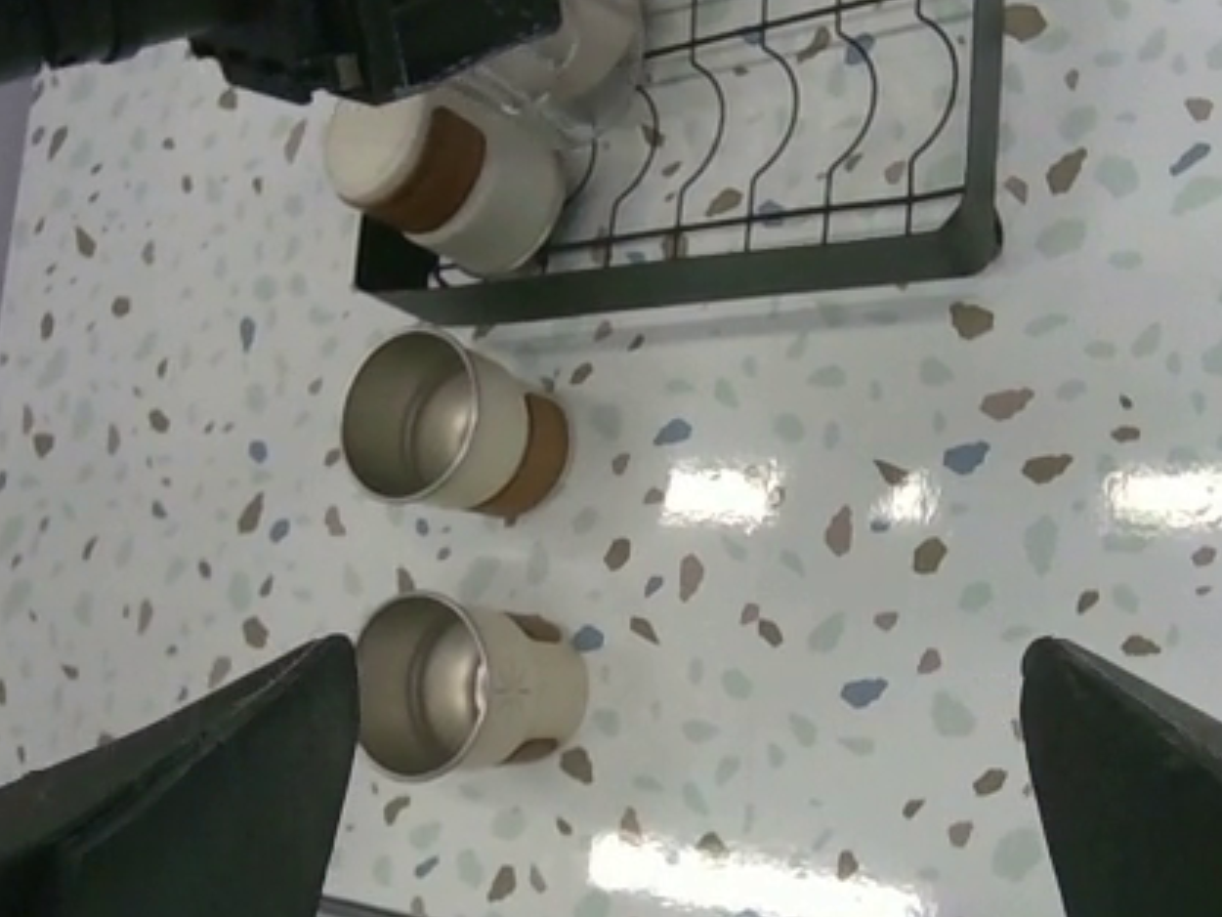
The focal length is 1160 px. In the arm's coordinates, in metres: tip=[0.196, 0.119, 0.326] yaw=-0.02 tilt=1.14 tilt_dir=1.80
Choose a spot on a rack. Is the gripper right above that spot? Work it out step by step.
Rack: pixel (807, 145)
Where the gripper would land: (1103, 728)
Error right in the image ≈ -0.106 m
Error up in the image ≈ 0.258 m
Image right, in the arm's axes = (cos(yaw), sin(yaw)) = (cos(-0.02), sin(-0.02)) = (1.000, -0.020)
Image up, in the arm's axes = (-sin(yaw), cos(yaw)) = (0.020, 1.000)
Move = error right × image right + error up × image up = -0.106 × (1.000, -0.020) + 0.258 × (0.020, 1.000) = (-0.101, 0.260) m
New position = tip + move = (0.196, 0.119) + (-0.101, 0.260) = (0.095, 0.379) m
Length of the move = √((-0.101)² + 0.260²) = 0.279 m
Lined up (within 0.02 m)? 0.279 ≥ 0.02, so no
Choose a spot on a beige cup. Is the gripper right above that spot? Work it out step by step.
Beige cup: pixel (493, 675)
Where the gripper would land: (1103, 728)
Error right in the image ≈ -0.218 m
Error up in the image ≈ 0.023 m
Image right, in the arm's axes = (cos(yaw), sin(yaw)) = (cos(-0.02), sin(-0.02)) = (1.000, -0.020)
Image up, in the arm's axes = (-sin(yaw), cos(yaw)) = (0.020, 1.000)
Move = error right × image right + error up × image up = -0.218 × (1.000, -0.020) + 0.023 × (0.020, 1.000) = (-0.218, 0.027) m
New position = tip + move = (0.196, 0.119) + (-0.218, 0.027) = (-0.022, 0.146) m
Length of the move = √((-0.218)² + 0.027²) = 0.220 m
Lined up (within 0.02 m)? 0.220 ≥ 0.02, so no
